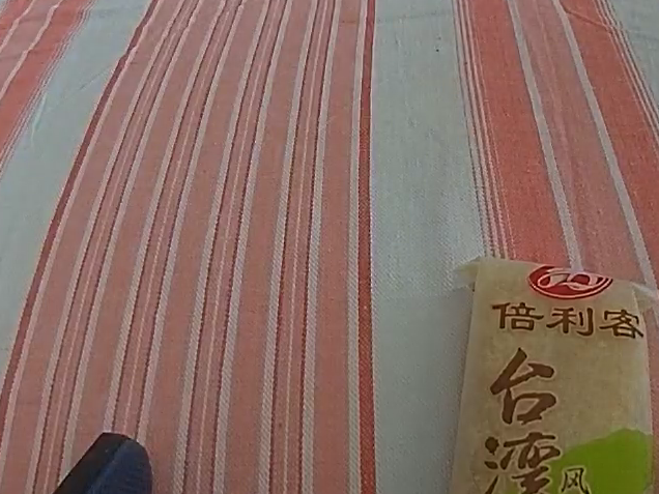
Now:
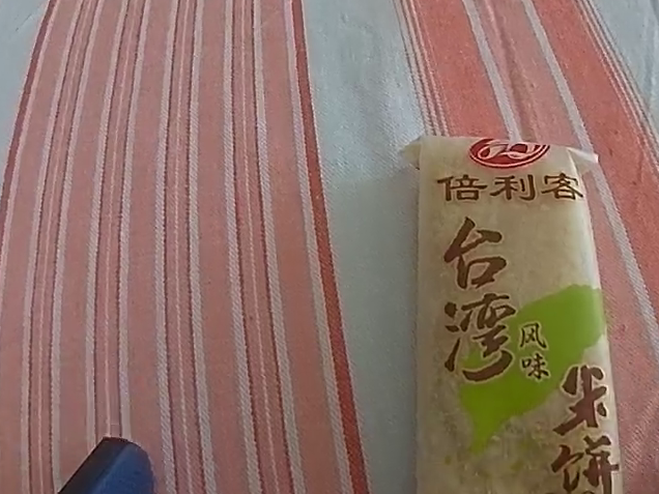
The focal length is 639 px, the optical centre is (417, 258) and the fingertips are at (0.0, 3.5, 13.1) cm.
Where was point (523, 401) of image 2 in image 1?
out of view
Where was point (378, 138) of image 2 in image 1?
[435, 253]
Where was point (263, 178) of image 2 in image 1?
[311, 280]
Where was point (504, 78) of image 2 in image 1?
[570, 202]
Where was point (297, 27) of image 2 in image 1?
[364, 127]
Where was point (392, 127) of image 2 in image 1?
[450, 244]
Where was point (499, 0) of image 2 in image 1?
[572, 120]
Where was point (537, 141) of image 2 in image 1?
[599, 273]
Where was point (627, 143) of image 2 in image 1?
out of view
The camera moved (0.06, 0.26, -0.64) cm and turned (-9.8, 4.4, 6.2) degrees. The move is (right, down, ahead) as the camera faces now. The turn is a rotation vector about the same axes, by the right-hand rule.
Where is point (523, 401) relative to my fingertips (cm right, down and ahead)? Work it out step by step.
Match in image 1: out of view, so can't triangulate
Estimated depth ≈ 10.2 cm
Right of the camera = (x − centre x) × depth / focal length = (523 − 417) × 10.2 / 639 = 1.7 cm
Down from the camera = (y − centre y) × depth / focal length = (401 − 258) × 10.2 / 639 = 2.3 cm
Offset = (right, down, depth) − fingertips = (1.7, 2.3, 10.2) − (0.0, 3.5, 13.1) = (1.7, -1.2, -2.9) cm
Would the fingertips close on that exact spot? no
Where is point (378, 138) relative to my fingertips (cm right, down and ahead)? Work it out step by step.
Match in image 1: (435, 253)
Lens distortion: small
With the camera's turn undone = (435, 253) rotated by (9.8, -4.4, -6.2) degrees = (379, 143)
Disparity in y = 143 − 138 = 5 px, too small to triangulate
Estimated depth ≈ 14.5 cm
Right of the camera = (x − centre x) × depth / focal length = (378 − 417) × 14.5 / 639 = -0.9 cm
Down from the camera = (y − centre y) × depth / focal length = (138 − 258) × 14.5 / 639 = -2.7 cm
Offset = (right, down, depth) − fingertips = (-0.9, -2.7, 14.5) − (0.0, 3.5, 13.1) = (-0.9, -6.2, 1.4) cm
Would the fingertips close on that exact spot? no
